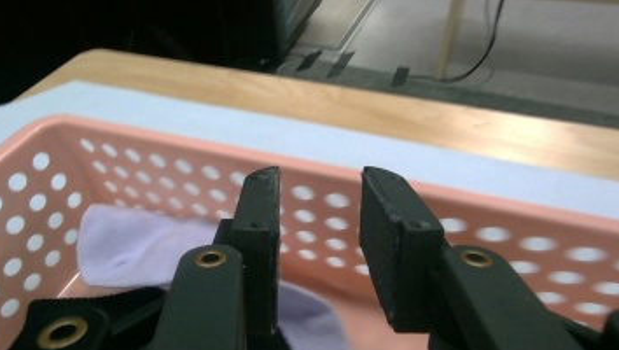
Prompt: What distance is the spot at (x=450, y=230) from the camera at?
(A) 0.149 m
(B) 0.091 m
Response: (A) 0.149 m

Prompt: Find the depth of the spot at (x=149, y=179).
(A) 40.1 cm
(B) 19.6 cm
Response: (B) 19.6 cm

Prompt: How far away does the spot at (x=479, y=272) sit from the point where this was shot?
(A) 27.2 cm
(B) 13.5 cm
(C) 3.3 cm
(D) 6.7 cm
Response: (D) 6.7 cm

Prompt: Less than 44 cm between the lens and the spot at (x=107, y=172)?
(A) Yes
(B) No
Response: (A) Yes

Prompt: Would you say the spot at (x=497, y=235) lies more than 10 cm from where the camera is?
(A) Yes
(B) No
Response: (A) Yes

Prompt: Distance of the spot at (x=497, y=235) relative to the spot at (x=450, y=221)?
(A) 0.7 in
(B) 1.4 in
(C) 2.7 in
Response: (A) 0.7 in

